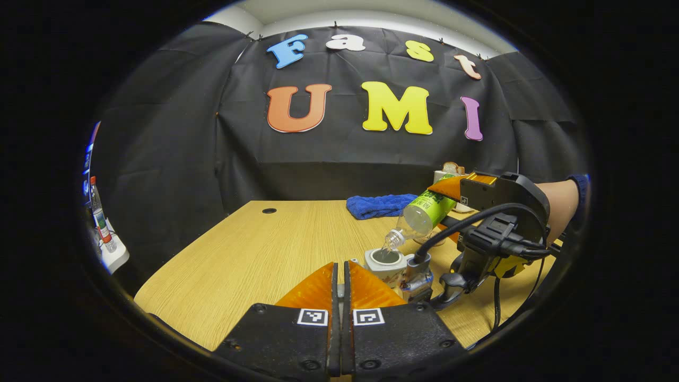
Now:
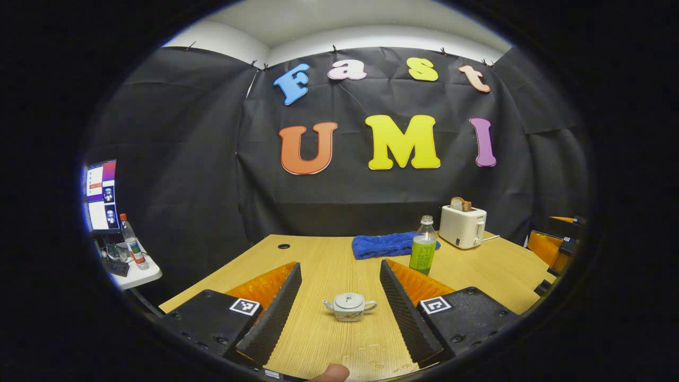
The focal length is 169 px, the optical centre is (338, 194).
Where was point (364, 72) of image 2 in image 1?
[363, 45]
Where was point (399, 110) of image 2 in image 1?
[395, 80]
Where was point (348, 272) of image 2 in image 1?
[354, 232]
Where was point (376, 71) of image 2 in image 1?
[375, 47]
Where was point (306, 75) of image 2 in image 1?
[303, 43]
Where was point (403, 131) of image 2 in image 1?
[398, 98]
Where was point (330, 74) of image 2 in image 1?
[328, 44]
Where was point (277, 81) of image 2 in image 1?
[271, 49]
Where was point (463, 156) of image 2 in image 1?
[453, 128]
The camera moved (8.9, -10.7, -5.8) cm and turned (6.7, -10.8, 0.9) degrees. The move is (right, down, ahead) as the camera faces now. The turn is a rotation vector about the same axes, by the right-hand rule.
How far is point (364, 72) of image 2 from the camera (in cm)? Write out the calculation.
Same point in image 1: (363, 45)
Lens distortion: too large to triangulate
Depth ≈ 69.5 cm
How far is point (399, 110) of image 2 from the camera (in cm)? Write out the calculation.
Same point in image 1: (395, 80)
Lens distortion: too large to triangulate
Depth ≈ 67.0 cm
